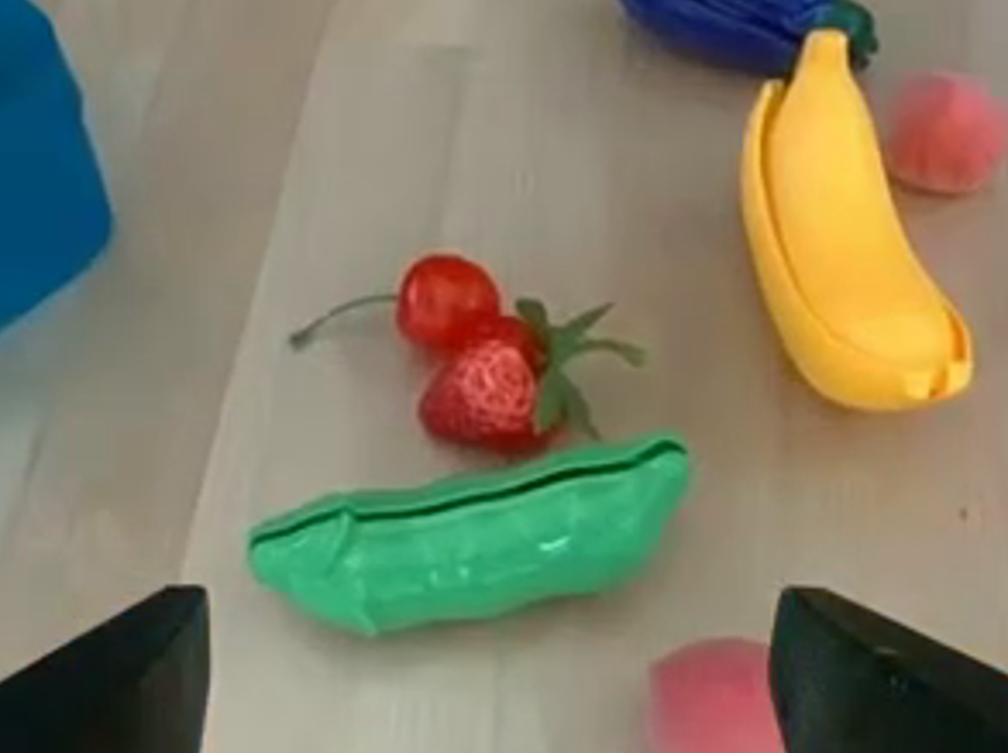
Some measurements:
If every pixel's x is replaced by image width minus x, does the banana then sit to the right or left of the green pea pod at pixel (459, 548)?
Left.
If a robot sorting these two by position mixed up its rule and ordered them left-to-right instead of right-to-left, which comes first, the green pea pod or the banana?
The green pea pod.
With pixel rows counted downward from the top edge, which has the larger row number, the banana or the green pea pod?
The green pea pod.
